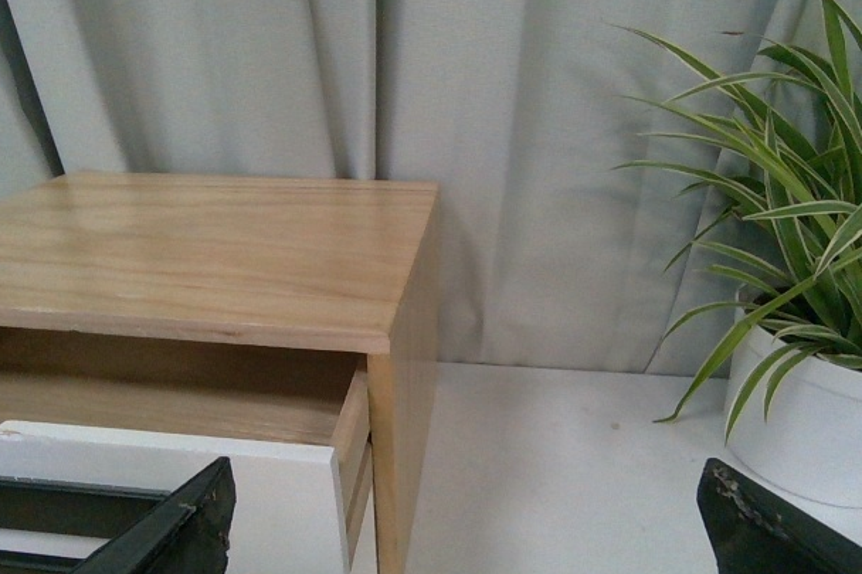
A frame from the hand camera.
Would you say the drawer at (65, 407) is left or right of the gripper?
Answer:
For the drawer, it's left.
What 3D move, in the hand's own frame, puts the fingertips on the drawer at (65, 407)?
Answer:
The gripper should go 8.6 inches left, 5.4 inches down and 7.9 inches forward.
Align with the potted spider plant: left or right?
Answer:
Easy: right.
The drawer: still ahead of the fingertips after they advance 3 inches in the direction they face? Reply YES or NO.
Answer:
YES
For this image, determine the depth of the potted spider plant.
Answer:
I'd estimate 16.7 inches.
